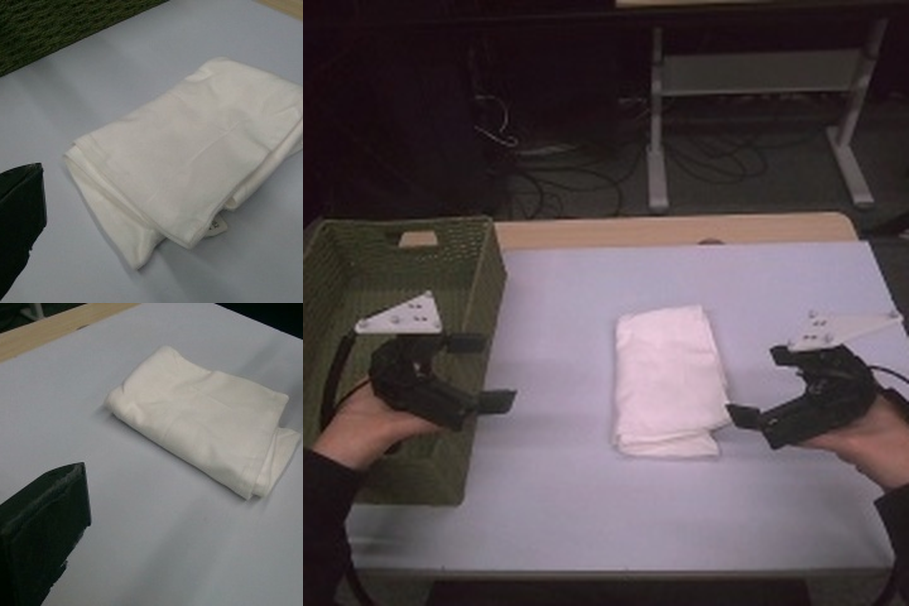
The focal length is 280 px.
Prompt: What's the distance from my viewpoint to the surface at (182, 381)?
Options: 34.5 cm | 16.9 cm
Response: 34.5 cm

Prompt: Is the surface at (141, 553) nearer to the point the photo was taken from than the cloth located at (207, 429)?
Options: Yes | No
Response: Yes

Prompt: Which one is more distant from the lens: the surface at (251, 327) or the surface at (75, 347)?
Options: the surface at (251, 327) | the surface at (75, 347)
Response: the surface at (251, 327)

Prompt: Is the surface at (96, 462) or is the surface at (90, 375) the farther one from the camera?
Options: the surface at (90, 375) | the surface at (96, 462)
Response: the surface at (90, 375)

Prompt: How far away does the surface at (156, 470) sit from the point where this was shot?
Options: 14.2 cm | 58.5 cm | 118.7 cm | 28.9 cm
Response: 28.9 cm

